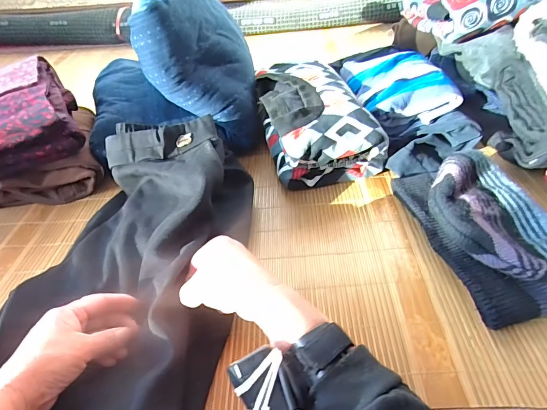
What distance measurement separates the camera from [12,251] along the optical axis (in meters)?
0.507

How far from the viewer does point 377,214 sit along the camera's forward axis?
0.499 metres

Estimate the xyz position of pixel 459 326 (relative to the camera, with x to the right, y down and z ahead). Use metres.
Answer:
(0.184, 0.121, 0.366)

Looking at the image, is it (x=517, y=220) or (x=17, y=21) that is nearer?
(x=517, y=220)

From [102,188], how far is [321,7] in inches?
33.16

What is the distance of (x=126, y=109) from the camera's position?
0.634 metres

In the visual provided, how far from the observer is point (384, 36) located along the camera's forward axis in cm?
104.1

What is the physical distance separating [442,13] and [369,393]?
1.960 ft

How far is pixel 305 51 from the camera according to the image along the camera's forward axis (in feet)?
3.478

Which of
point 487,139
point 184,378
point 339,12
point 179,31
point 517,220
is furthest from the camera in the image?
point 339,12

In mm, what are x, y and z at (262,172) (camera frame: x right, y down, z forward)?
(-17, -53, 604)

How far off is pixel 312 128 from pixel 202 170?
0.161m

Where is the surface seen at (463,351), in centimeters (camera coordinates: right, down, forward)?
(17.8, 13.7, 34.6)

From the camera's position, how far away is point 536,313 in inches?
13.57

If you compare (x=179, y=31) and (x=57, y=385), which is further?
(x=179, y=31)

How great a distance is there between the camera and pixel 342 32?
107.5cm

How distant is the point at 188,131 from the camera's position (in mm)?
522

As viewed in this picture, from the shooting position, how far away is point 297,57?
1.058 meters

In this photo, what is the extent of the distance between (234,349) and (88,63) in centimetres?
105.9

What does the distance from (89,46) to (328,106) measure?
974 millimetres

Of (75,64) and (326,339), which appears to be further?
(75,64)

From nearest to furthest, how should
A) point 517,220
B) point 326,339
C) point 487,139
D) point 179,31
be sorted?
point 326,339
point 517,220
point 179,31
point 487,139

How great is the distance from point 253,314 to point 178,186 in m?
0.214
